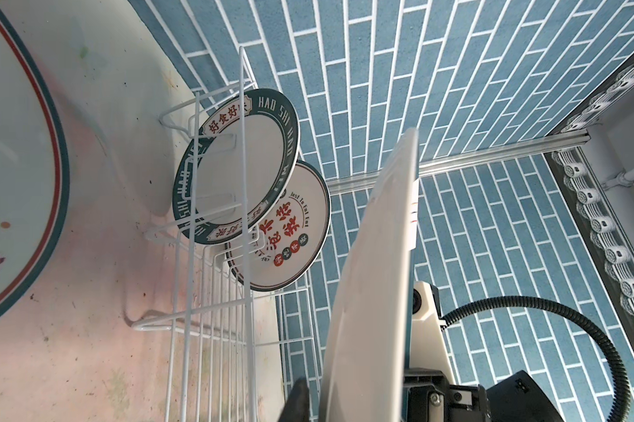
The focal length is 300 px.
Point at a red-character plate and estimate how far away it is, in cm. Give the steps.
Position in the image: (288, 243)
Edge pixels: (256, 290), (324, 182)
Size in the image = sqrt((324 - 256)**2 + (290 - 182)**2) = 128 px
Physical size ~ 17.9 cm
Depth = focal length * physical size / size in the image = 300 * 17.9 / 128 = 42.0 cm
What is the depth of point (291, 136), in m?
0.31
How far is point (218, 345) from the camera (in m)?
0.41
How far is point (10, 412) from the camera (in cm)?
16.2
